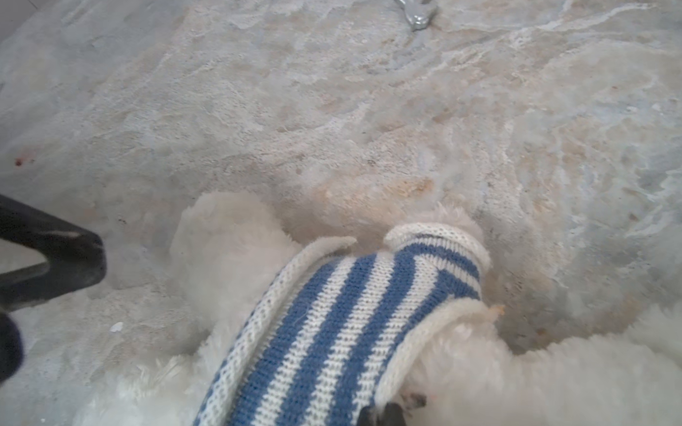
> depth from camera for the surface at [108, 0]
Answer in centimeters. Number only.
46.4
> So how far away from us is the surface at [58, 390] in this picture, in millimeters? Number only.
242
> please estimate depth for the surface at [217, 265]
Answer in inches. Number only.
7.3
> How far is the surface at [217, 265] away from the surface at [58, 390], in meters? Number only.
0.165
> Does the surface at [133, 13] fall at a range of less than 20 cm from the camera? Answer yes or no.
No
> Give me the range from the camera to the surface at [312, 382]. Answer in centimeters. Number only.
10.4
